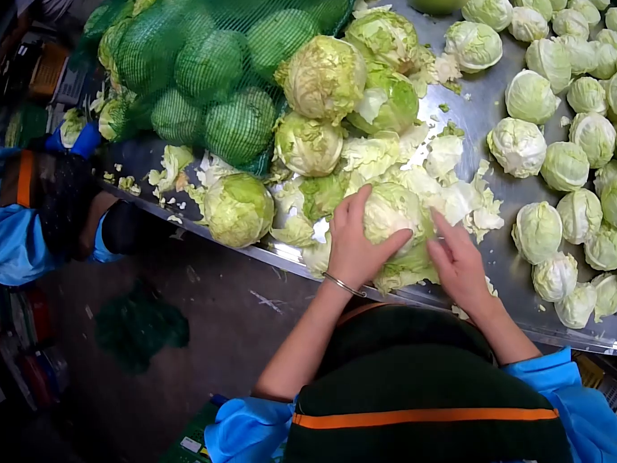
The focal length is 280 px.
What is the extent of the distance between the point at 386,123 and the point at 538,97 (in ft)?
0.935

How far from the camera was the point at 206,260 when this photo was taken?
151.6 centimetres

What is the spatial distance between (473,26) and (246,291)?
4.769 ft

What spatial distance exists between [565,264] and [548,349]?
0.230m

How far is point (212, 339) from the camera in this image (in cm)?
143.1

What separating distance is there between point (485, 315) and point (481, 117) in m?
0.373

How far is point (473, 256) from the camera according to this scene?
0.999 ft

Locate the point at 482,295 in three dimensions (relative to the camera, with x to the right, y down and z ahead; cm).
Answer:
(21.5, 8.2, 29.1)

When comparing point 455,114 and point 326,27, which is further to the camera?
point 455,114

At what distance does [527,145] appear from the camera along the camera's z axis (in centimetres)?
32.3

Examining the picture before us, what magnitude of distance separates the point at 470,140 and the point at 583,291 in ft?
1.259

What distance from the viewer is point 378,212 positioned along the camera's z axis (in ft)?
1.165

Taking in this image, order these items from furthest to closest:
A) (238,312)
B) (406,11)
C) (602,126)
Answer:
1. (238,312)
2. (406,11)
3. (602,126)

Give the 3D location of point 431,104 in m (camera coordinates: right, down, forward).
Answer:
(0.217, -0.237, 0.434)

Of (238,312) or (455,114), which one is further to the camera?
(238,312)

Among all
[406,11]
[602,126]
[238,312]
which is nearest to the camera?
[602,126]

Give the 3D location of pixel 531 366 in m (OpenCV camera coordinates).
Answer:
(0.270, 0.176, 0.232)

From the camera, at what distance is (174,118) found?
1.244 feet

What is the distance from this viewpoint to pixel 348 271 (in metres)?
0.330

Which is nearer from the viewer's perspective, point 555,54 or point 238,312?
point 555,54

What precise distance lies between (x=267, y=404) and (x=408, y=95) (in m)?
0.447

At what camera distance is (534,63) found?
325mm

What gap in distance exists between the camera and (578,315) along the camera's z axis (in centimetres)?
31.8
